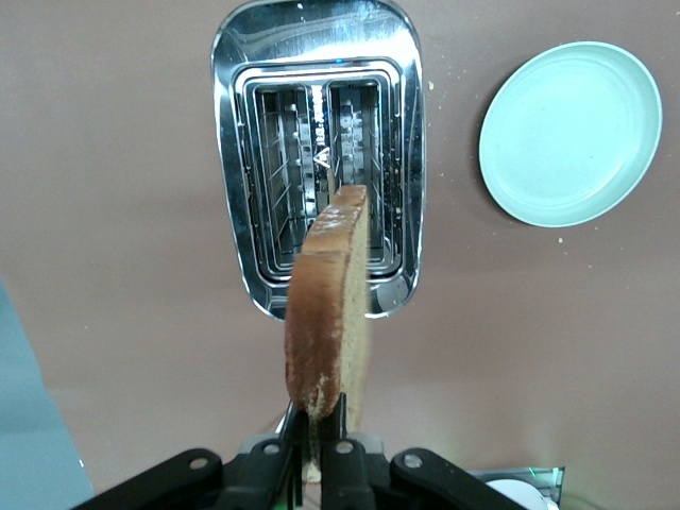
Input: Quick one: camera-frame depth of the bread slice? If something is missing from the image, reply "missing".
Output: That's 13.0 centimetres.
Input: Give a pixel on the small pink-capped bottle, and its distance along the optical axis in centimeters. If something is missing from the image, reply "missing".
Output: missing
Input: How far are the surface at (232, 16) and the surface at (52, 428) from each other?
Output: Just about 66.0 centimetres.
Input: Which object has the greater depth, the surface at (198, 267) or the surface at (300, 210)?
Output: The surface at (198, 267) is more distant.
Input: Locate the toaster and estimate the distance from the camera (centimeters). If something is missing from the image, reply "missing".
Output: (320, 149), 29.8 centimetres
